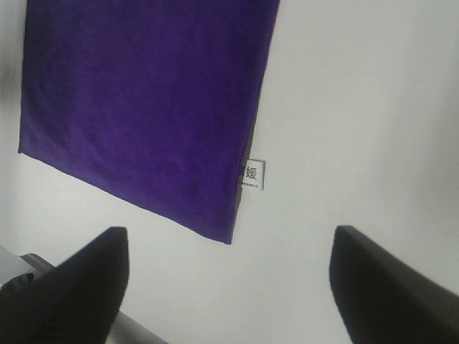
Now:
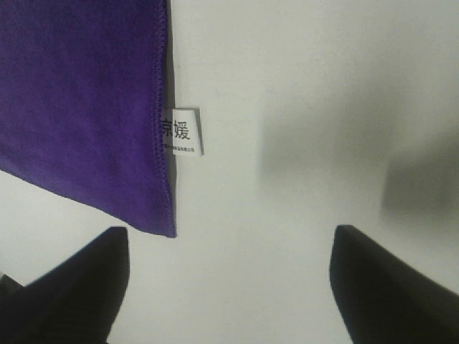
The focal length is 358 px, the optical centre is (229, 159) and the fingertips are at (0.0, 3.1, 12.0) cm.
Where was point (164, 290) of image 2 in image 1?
[211, 283]
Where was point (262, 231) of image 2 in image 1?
[293, 243]
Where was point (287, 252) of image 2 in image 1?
[309, 258]
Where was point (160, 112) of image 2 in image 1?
[240, 160]
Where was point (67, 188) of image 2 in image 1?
[149, 203]
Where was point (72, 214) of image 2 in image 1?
[148, 222]
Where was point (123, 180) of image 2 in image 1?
[199, 201]
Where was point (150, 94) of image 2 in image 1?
[235, 149]
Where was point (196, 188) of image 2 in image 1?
[253, 211]
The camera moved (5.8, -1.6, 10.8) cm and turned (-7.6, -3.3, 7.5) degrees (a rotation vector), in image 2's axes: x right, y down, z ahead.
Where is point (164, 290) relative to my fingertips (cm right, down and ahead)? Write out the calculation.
Same point in image 1: (211, 283)
Lens distortion: small
Corrected for the turn = (211, 283) rotated by (7.6, 3.3, -7.5) degrees = (245, 232)
Parallax in x = 245 − 164 = 81 px
Pixels from centre = 245 − 229 = 16 px
Depth = (focal length × move right − pixels from centre × move ahead) / parallax = (358 × 5.8 − 16 × 10.8) / 81 = (2076.4 − 172.8) / 81 = 1903.6 / 81 = 23.5 cm
Right of the camera = (x − centre x) × depth / focal length = (164 − 229) × 23.5 / 358 = -4.3 cm
Down from the camera = (y − centre y) × depth / focal length = (290 − 159) × 23.5 / 358 = 8.6 cm
Offset = (right, down, depth) − fingertips = (-4.3, 8.6, 23.5) − (0.0, 3.1, 12.0) = (-4.3, 5.5, 11.5) cm
Is that point where the fingertips would close? no
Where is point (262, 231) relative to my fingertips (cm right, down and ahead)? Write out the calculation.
Same point in image 1: (293, 243)
Lens distortion: small
Corrected for the turn = (293, 243) rotated by (7.6, 3.3, -7.5) degrees = (320, 185)
Parallax in x = 320 − 262 = 58 px
Pixels from centre = 320 − 229 = 91 px
Depth = (focal length × move right − pixels from centre × move ahead) / parallax = (358 × 5.8 − 91 × 10.8) / 58 = (2076.4 − 982.8) / 58 = 1093.6 / 58 = 18.9 cm
Right of the camera = (x − centre x) × depth / focal length = (262 − 229) × 18.9 / 358 = 1.7 cm
Down from the camera = (y − centre y) × depth / focal length = (231 − 159) × 18.9 / 358 = 3.8 cm
Offset = (right, down, depth) − fingertips = (1.7, 3.8, 18.9) − (0.0, 3.1, 12.0) = (1.7, 0.7, 6.9) cm
Is that point where the fingertips would close? no
